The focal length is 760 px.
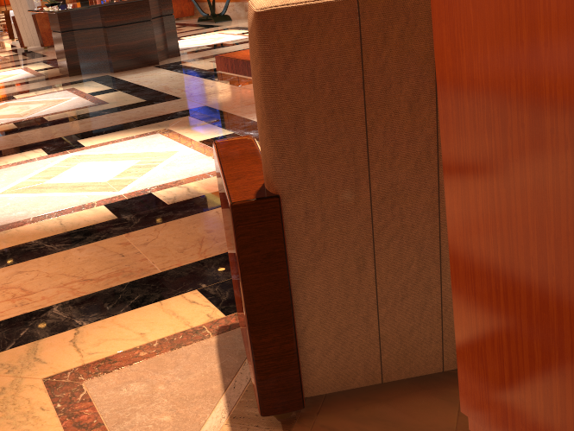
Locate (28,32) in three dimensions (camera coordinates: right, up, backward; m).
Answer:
(-4.17, 2.95, -12.05)

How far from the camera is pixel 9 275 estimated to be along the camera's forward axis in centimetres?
286

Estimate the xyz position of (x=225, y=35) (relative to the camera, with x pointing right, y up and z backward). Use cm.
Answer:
(-85, 248, -1041)

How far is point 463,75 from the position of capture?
3.03 ft

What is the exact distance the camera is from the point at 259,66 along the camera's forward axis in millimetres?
1432

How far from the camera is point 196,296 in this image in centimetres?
250

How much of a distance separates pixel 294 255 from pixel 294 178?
0.18 meters

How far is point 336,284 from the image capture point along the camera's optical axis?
1661mm

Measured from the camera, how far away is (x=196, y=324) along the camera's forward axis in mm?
2314

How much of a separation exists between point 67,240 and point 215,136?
1.67 meters

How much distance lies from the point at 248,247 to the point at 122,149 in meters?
3.20

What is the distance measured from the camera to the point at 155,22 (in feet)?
27.6

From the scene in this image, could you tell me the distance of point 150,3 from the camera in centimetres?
831

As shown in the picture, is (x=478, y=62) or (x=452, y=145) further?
(x=452, y=145)

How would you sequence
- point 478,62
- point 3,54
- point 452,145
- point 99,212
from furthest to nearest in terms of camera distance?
point 3,54, point 99,212, point 452,145, point 478,62

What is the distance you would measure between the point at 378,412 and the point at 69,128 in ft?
13.8

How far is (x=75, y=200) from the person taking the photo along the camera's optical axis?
3.69 m

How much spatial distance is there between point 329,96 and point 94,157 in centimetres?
327

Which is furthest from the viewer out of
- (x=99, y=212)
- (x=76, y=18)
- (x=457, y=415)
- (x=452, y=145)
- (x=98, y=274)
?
(x=76, y=18)

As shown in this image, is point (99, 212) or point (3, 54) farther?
point (3, 54)

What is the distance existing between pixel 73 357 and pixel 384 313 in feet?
3.21

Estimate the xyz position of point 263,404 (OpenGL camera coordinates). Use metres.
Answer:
(-0.05, -0.42, -1.74)

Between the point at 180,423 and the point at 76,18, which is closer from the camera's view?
the point at 180,423
